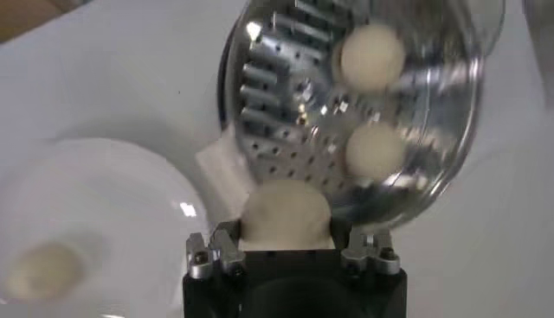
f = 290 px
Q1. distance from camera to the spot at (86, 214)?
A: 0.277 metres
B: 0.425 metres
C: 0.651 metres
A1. B

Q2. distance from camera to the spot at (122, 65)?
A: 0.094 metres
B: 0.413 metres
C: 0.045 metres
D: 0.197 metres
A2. B

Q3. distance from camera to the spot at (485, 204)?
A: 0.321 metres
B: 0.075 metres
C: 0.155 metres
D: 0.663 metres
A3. D

